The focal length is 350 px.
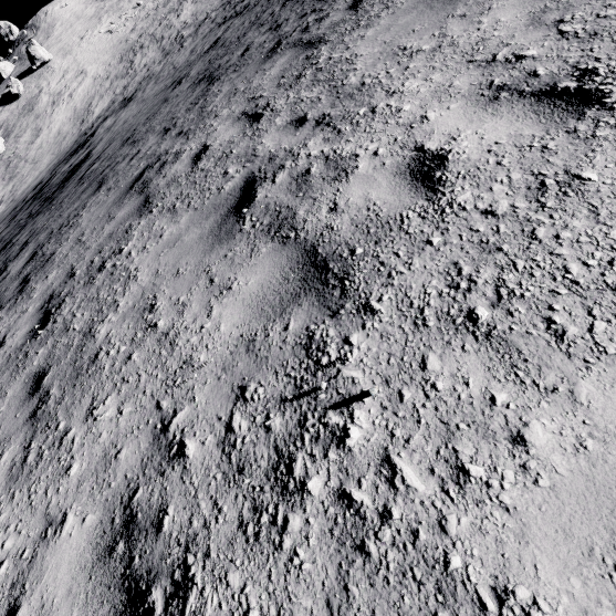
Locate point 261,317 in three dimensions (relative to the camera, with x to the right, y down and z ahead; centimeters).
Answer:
(-34, 7, 255)

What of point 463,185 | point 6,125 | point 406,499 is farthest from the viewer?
point 6,125

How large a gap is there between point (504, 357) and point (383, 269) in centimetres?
91

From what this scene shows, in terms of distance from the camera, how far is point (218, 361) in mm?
2483

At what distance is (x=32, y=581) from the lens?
208cm

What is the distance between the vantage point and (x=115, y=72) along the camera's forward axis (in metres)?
34.1

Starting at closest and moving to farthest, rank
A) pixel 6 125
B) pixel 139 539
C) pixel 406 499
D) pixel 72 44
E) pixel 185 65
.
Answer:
pixel 406 499, pixel 139 539, pixel 185 65, pixel 6 125, pixel 72 44

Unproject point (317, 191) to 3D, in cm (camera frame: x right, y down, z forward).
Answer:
(9, -105, 321)

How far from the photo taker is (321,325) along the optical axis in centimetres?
226

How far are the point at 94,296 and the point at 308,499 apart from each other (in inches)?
144

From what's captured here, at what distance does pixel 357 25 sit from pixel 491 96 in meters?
3.88

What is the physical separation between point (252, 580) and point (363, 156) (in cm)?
315

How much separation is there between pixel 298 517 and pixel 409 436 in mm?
636

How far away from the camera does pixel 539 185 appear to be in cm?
218

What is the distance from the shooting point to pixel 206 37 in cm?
2015

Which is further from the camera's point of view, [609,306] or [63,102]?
[63,102]

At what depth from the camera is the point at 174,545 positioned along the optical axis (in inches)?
71.7

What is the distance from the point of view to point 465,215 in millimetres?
2280

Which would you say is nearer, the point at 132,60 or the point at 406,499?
the point at 406,499

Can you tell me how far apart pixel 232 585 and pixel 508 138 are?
10.4ft

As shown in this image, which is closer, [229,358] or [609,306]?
[609,306]

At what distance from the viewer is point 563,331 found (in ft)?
5.33

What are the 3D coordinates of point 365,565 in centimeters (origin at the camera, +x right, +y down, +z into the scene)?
(23, 103, 142)
